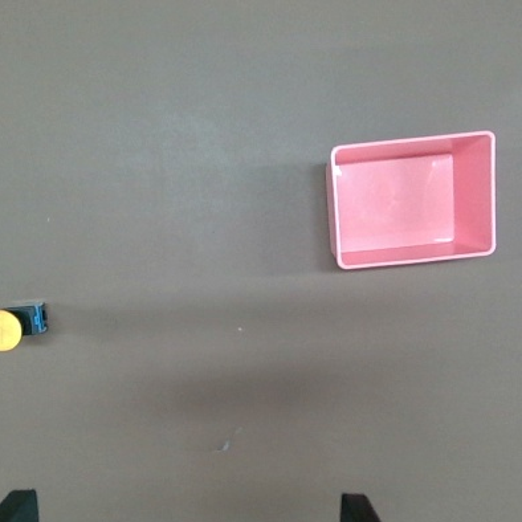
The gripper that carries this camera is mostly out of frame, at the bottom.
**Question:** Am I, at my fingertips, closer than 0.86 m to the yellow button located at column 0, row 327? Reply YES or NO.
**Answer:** YES

